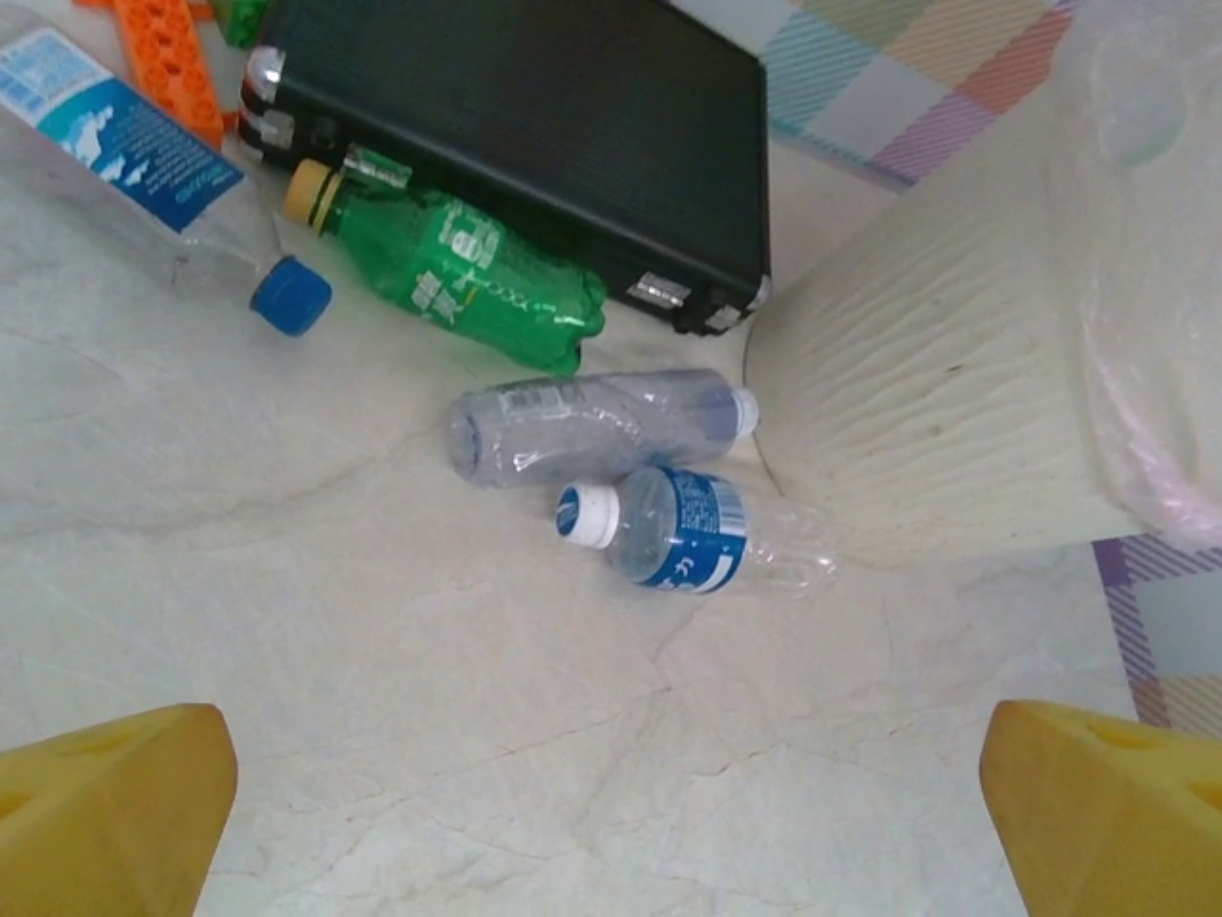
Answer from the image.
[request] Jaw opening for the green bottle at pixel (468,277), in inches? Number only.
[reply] 2.2
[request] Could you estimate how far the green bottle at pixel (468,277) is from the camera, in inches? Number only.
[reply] 14.0
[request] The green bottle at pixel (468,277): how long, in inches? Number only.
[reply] 6.2
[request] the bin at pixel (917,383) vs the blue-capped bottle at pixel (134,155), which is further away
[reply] bin
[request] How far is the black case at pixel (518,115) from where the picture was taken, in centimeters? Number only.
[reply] 38.8
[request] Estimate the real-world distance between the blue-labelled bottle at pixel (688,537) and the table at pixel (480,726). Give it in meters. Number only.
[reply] 0.132
